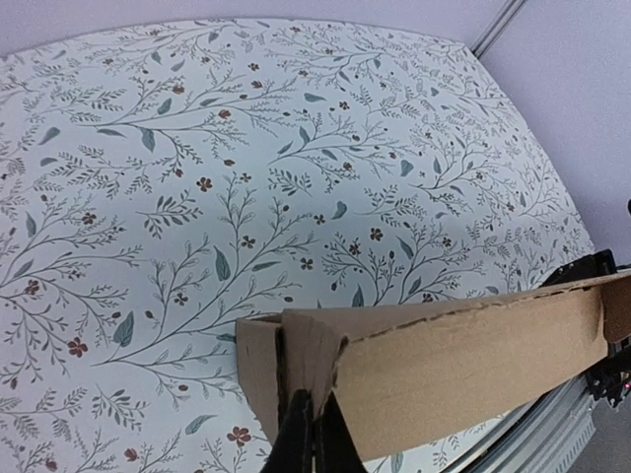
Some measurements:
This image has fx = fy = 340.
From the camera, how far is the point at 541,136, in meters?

Approx. 0.668 m

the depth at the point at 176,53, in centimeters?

Approx. 41.0 cm

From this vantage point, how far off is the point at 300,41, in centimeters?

Approx. 49.8 cm

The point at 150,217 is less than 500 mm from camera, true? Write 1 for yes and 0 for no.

1

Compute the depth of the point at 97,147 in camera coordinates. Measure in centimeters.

Approx. 31.9 cm

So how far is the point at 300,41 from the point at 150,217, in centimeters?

Approx. 38.3 cm

